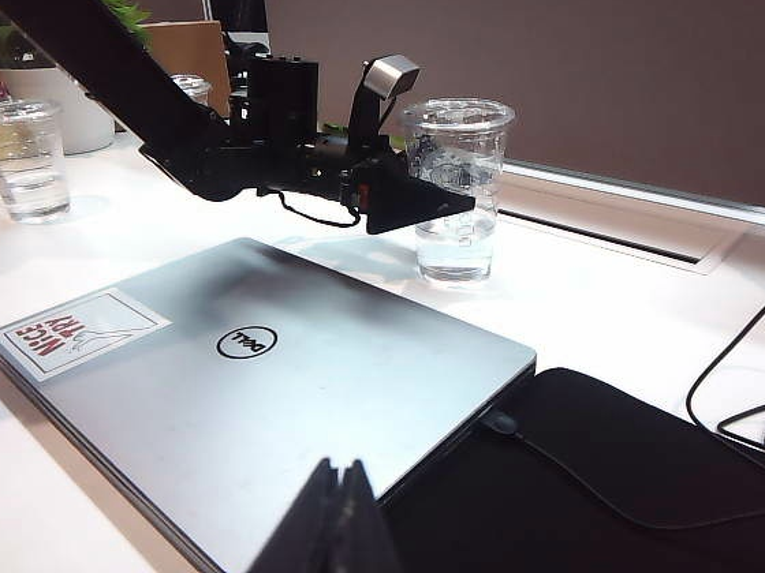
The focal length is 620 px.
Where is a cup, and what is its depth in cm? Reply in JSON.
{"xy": [461, 157], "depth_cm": 48.0}
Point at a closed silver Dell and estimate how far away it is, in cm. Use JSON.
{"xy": [250, 370], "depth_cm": 39.3}
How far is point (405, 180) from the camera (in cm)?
48.3
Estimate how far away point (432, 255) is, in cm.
52.6
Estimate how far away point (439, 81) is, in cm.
86.0
